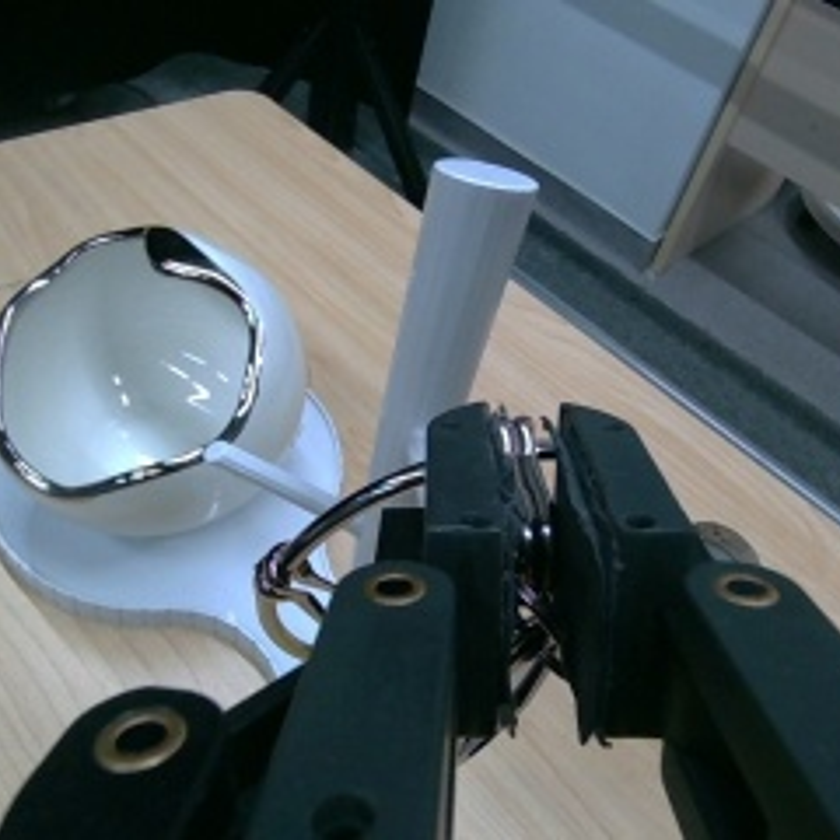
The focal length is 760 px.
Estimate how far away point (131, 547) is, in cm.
34.4
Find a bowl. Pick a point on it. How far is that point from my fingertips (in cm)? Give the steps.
Where the fingertips would meet: at (517, 463), depth: about 11.2 cm
Bowl: at (145, 348), depth: about 37.0 cm
Forward = object depth - fingertip depth = 37.0 - 11.2 = 25.8 cm
Right of the fingertips: about -16.1 cm
Down from the fingertips: about -4.1 cm
Total distance = sqrt(forward^2 + right^2 + down^2) = sqrt(25.8^2 + (-16.1)^2 + (-4.1)^2) = 30.7 cm
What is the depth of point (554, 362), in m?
0.509
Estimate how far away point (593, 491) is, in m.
0.087
